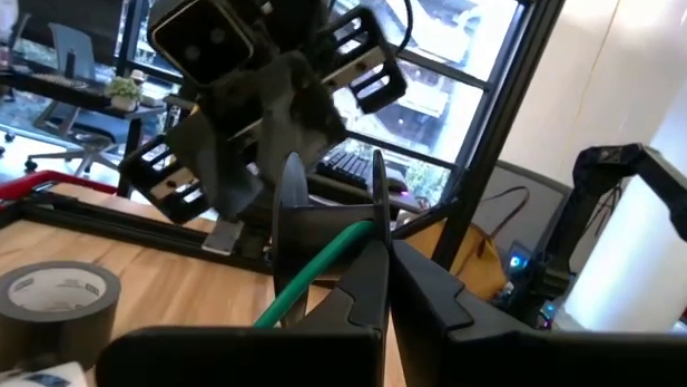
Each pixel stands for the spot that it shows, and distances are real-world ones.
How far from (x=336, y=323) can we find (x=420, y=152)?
12.280 ft

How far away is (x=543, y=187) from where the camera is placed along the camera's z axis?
1.442 meters

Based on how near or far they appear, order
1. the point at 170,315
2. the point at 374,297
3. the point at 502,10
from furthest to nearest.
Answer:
the point at 502,10, the point at 170,315, the point at 374,297

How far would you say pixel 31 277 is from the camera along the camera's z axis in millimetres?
376

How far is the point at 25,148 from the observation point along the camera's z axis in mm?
2946

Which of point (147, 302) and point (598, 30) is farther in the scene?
point (598, 30)

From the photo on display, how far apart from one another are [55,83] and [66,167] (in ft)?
4.596

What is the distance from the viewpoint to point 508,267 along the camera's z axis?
1.472m

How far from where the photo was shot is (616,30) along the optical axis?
2606mm

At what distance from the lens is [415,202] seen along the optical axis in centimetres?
111.9

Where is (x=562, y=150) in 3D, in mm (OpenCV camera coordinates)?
(1700, -336, 2760)

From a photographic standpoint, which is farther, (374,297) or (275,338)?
(374,297)

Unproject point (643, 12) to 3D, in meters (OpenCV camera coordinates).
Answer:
(2.185, -1.315, 2.589)

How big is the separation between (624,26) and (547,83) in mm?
670

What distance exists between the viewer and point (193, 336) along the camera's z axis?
1.41 inches

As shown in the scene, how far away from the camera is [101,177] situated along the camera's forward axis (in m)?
2.832

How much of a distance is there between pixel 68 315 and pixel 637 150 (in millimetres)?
899
